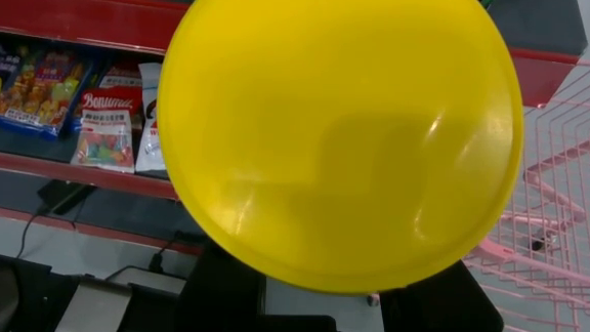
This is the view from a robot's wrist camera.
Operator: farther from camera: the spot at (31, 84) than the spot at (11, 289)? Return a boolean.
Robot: true
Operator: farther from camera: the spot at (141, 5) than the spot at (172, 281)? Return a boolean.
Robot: false
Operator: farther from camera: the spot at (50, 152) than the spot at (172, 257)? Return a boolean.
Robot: false
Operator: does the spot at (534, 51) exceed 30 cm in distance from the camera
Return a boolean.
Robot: false
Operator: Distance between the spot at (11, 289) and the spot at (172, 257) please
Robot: Straight line: 78.1 cm.
